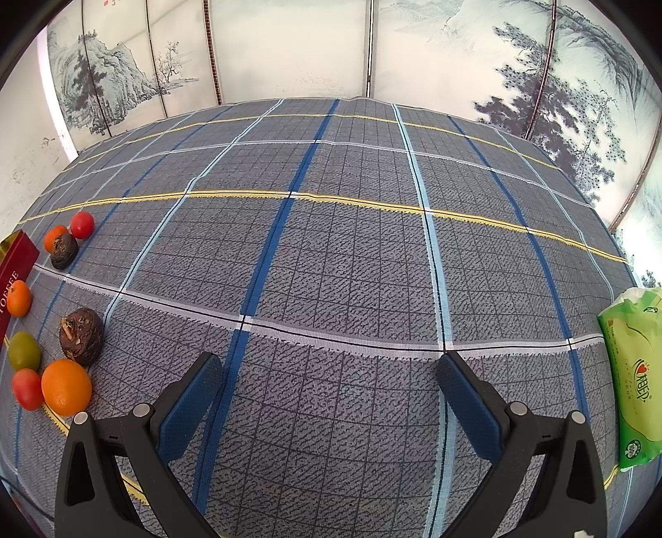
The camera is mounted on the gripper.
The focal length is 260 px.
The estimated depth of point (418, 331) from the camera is 12.2 centimeters.
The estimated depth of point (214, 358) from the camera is 10.0 centimeters.
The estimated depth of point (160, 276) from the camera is 14.4 centimeters.
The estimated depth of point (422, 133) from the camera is 28.3 centimeters.
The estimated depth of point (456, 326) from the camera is 12.3 centimeters.
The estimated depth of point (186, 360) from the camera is 11.2 centimeters.
